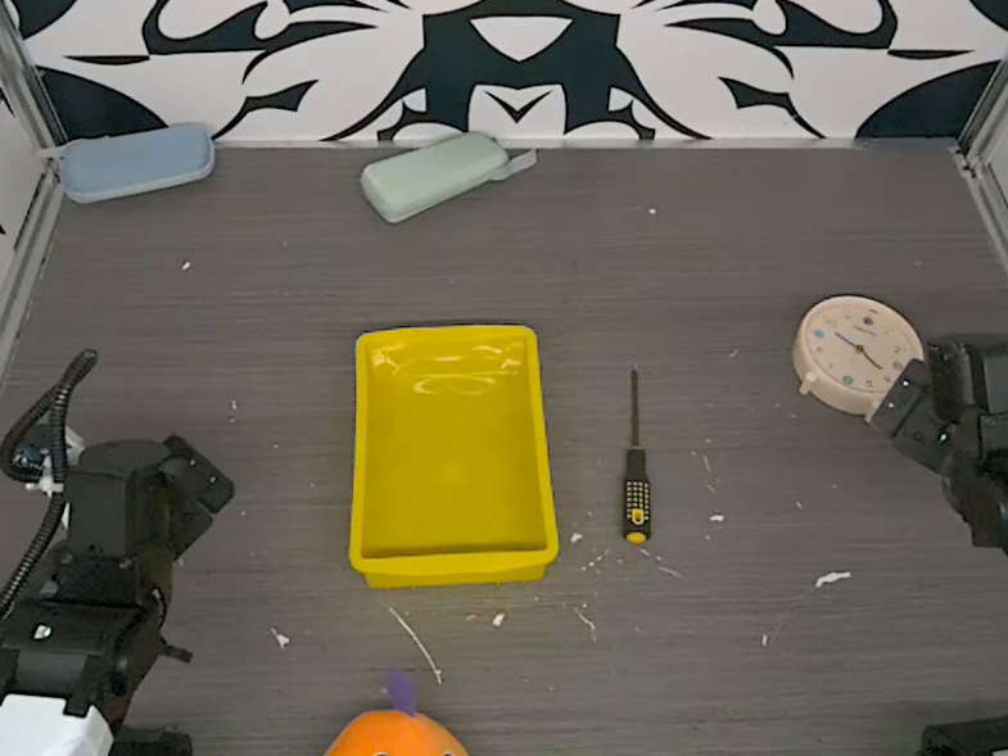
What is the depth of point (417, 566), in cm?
83.1
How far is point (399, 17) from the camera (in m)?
1.143
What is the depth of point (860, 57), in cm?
119.3
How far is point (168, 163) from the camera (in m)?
1.185
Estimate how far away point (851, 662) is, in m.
0.839
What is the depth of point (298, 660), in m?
0.850
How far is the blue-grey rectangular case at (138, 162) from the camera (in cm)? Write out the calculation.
Actual size: about 18.1 cm
Opposite edges: (62, 174), (214, 149)
Size in the image = sqrt((214 - 62)^2 + (174 - 149)^2) = 154 px
Focal length: about 970 px
Distance = focal length * actual size / size in the image = 970 * 18.1 / 154 = 114.0 cm
